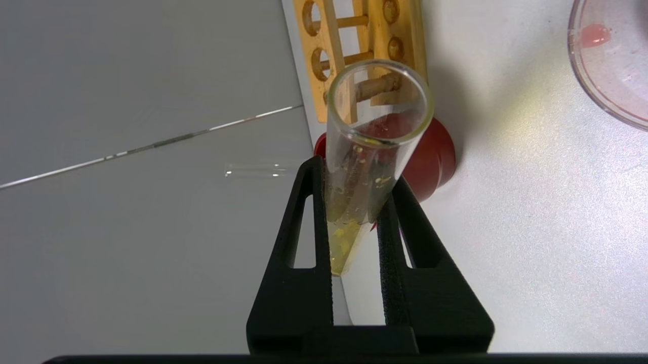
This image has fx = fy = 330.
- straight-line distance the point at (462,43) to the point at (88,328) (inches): 19
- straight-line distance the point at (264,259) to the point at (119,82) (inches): 11
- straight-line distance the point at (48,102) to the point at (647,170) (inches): 19
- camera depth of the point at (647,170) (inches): 7
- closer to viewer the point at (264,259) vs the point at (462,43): point at (462,43)
